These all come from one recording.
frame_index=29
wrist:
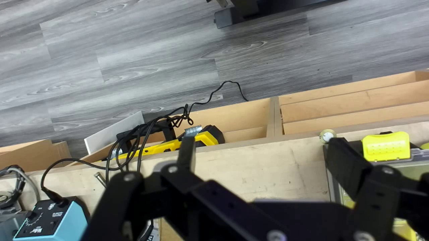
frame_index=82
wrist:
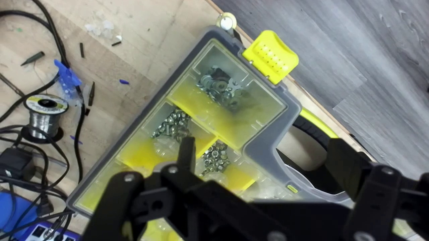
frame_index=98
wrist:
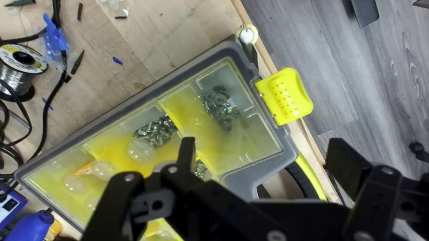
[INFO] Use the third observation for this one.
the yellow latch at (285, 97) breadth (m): 0.03
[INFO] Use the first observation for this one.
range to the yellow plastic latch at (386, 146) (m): 0.29
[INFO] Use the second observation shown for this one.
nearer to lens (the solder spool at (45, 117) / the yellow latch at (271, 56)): yellow latch
